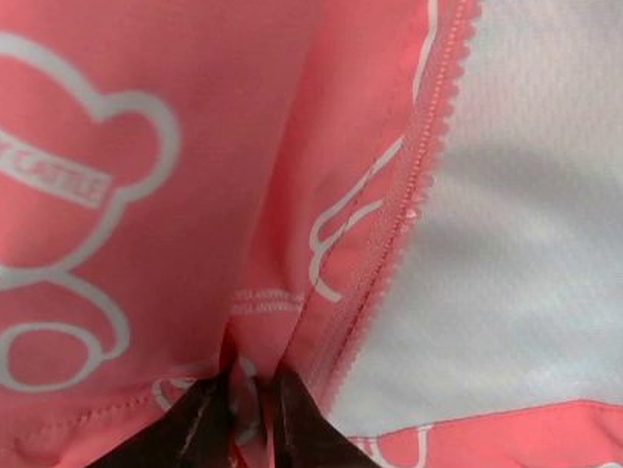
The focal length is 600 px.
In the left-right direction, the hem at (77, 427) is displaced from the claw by 45 millimeters to the left.
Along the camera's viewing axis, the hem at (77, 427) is 155 millimeters out.
